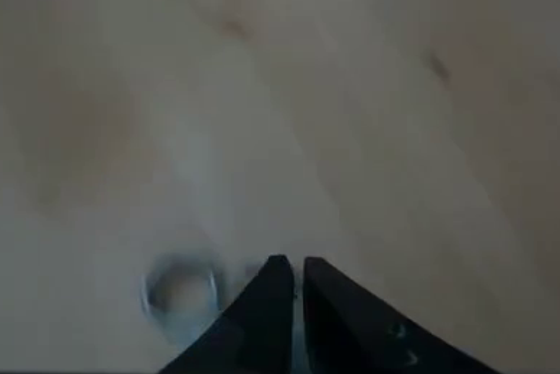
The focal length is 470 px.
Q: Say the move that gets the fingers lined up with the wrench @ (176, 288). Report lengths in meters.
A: 0.031 m left / 0.017 m down
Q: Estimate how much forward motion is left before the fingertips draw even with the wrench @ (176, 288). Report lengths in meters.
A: Around 0.019 m
